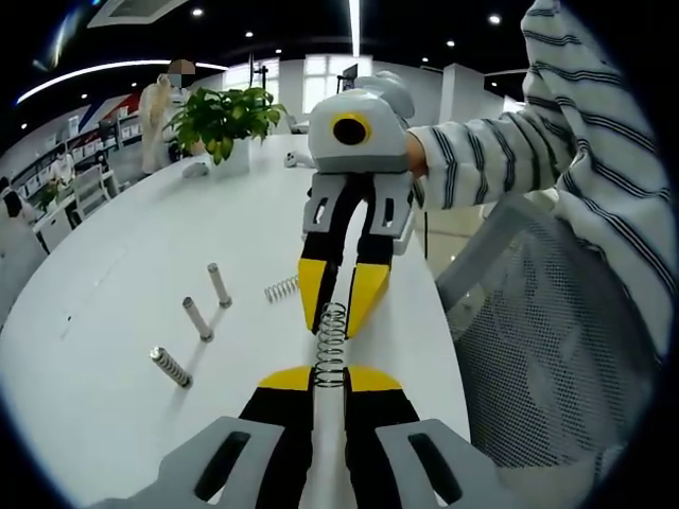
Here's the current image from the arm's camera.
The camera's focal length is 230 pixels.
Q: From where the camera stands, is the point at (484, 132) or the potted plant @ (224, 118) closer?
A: The point at (484, 132) is in front.
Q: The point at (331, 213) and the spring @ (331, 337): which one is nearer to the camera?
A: The spring @ (331, 337) is nearer the lens.
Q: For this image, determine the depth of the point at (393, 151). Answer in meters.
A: The camera is 0.146 m from the point at (393, 151).
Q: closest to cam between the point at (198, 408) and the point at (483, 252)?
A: The point at (198, 408), it seems.
